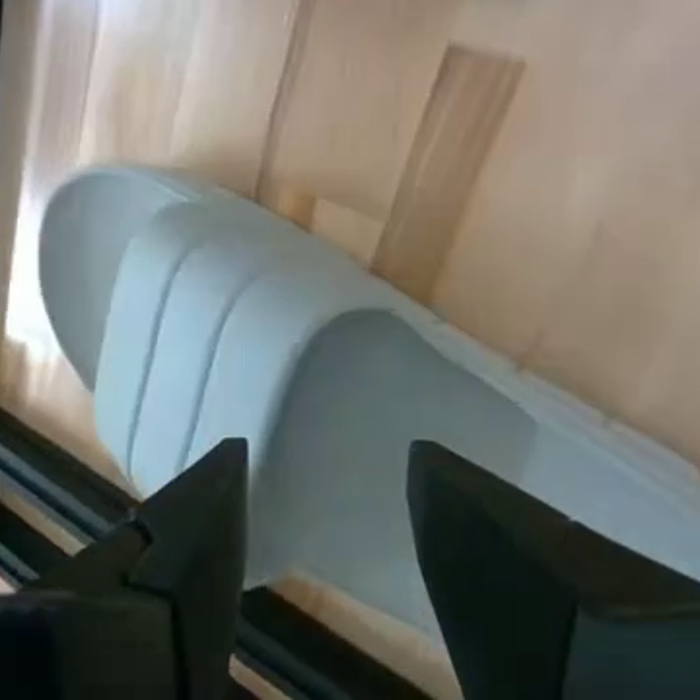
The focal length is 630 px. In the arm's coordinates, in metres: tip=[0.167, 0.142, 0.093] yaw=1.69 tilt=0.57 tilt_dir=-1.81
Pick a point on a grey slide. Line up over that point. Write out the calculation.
Grey slide: at (384, 467)
Spot straight below the gripper: (461, 381)
Error right in the image ~ -0.021 m
Error up in the image ~ -0.029 m
Image right, in the arm's axes = (cos(yaw), sin(yaw)) = (cos(1.69), sin(1.69)) = (-0.119, 0.993)
Image up, in the arm's axes = (-sin(yaw), cos(yaw)) = (-0.993, -0.119)
Move = error right * image right + error up * image up = -0.021 * (-0.119, 0.993) + (-0.029) * (-0.993, -0.119) = (0.031, -0.017) m
Goal = tip + move = (0.167, 0.142) + (0.031, -0.017) = (0.198, 0.125) m
Length of the move = sqrt(0.031**2 + (-0.017)**2) = 0.035 m
Already lined up (within 0.02 m)? 0.035 >= 0.02, so no
